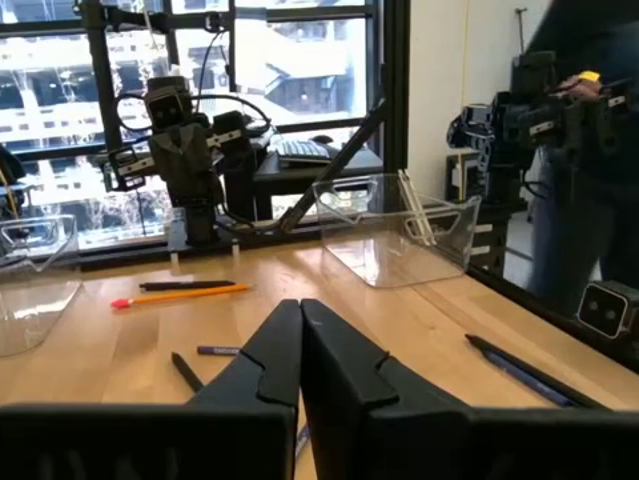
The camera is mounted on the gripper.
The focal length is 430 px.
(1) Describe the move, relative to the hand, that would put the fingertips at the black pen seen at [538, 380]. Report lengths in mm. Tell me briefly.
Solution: Looks like 229mm right, 182mm down and 213mm forward.
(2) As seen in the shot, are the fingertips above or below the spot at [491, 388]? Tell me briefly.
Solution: The fingertips appear above the spot at [491, 388] in the shot.
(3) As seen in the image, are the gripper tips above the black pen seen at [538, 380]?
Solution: Yes.
